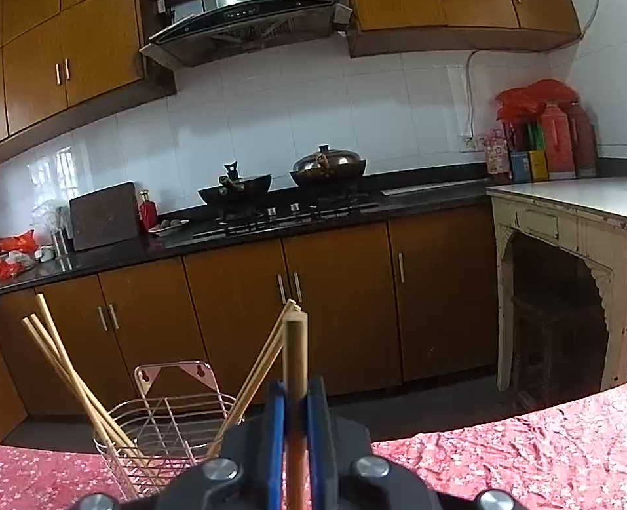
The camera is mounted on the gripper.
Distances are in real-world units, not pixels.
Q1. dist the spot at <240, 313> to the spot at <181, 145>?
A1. 96.3cm

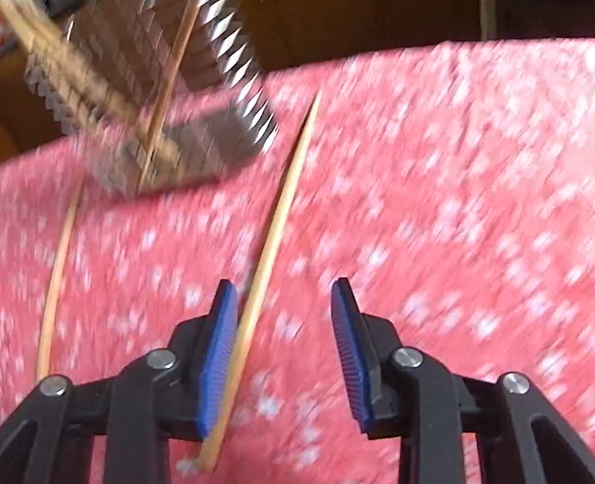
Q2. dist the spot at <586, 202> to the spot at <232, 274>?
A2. 20.6cm

